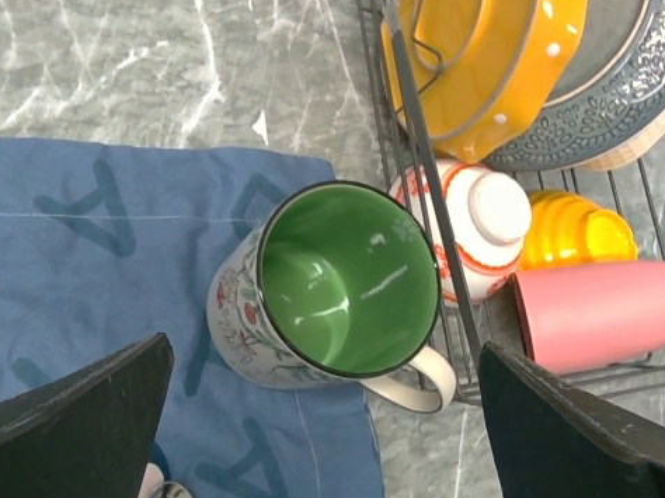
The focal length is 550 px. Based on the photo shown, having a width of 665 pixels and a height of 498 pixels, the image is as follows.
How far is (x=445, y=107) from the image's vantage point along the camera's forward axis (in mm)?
367

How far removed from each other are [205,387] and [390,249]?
13.8 centimetres

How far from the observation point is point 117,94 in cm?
36.2

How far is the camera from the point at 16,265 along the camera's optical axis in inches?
11.95

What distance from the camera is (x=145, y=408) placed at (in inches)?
5.18

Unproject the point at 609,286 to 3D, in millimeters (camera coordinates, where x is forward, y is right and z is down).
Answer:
(361, 186, 25)

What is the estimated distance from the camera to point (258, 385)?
1.124 ft

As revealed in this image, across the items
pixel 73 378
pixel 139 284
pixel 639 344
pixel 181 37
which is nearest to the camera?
pixel 73 378

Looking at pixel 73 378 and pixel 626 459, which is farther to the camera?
pixel 73 378

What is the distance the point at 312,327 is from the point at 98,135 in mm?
181

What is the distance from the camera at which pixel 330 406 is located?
359 millimetres

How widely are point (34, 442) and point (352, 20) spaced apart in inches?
17.51

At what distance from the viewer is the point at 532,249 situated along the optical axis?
42.6 centimetres

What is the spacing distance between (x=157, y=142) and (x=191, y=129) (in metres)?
0.025

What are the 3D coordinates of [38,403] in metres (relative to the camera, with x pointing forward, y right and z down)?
(0.096, -0.052, 0.027)

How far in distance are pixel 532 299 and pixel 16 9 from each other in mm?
374

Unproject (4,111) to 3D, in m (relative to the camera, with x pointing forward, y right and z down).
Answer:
(0.330, -0.192, -0.080)

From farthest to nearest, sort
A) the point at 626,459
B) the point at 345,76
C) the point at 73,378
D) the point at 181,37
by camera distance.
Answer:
the point at 345,76 > the point at 181,37 > the point at 73,378 > the point at 626,459

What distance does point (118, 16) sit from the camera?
37.7 centimetres

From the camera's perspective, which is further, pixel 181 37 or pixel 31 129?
pixel 181 37

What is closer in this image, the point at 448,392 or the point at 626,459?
the point at 626,459

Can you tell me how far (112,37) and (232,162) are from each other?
111 millimetres

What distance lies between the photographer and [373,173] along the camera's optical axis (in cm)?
43.2
